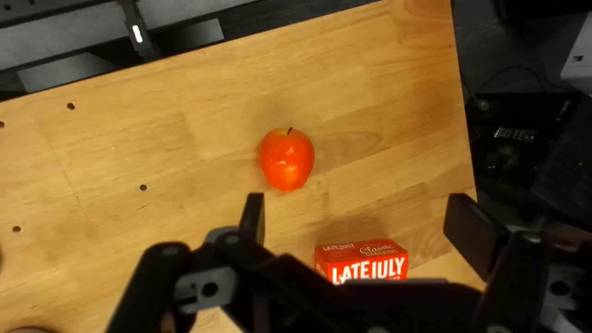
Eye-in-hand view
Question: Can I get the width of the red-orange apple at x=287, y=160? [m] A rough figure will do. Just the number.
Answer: 0.08

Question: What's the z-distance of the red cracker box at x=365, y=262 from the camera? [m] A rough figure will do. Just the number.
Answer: 0.51

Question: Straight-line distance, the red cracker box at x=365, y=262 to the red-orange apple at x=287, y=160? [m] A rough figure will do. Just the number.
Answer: 0.20

